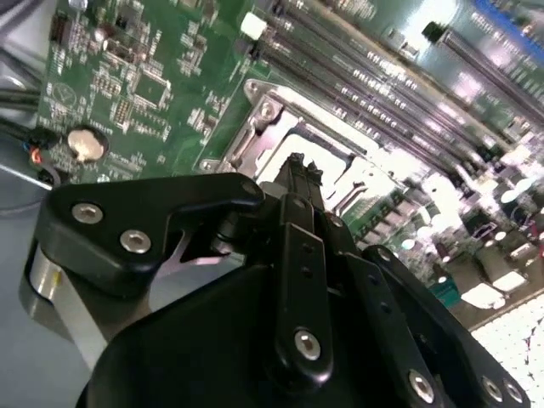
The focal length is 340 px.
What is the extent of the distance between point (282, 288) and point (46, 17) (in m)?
0.188

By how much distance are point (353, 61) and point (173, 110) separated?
0.315 ft

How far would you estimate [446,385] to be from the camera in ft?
0.269

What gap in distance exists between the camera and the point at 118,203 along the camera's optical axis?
7.9 cm

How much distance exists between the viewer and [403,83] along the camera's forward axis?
0.166 metres

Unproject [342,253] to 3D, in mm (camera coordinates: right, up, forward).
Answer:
(22, -15, 102)

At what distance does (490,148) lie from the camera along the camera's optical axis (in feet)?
0.590

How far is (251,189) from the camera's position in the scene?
4.46 inches

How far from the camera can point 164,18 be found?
15.5cm

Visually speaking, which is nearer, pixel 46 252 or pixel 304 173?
pixel 46 252

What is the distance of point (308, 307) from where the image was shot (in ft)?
0.234

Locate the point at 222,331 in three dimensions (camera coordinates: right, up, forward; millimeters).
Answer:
(-9, -25, 66)

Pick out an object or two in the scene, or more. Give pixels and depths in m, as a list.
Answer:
- shiny cover (256, 127): 0.182 m
- thin bent metal lever rod (348, 200): 0.208 m

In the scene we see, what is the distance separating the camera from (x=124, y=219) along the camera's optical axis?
76 millimetres

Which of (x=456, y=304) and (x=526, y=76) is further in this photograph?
(x=456, y=304)

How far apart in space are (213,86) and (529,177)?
0.189m

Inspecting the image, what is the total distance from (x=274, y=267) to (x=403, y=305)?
0.045m

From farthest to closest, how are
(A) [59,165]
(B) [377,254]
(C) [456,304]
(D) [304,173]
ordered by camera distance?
(C) [456,304] > (A) [59,165] > (D) [304,173] > (B) [377,254]
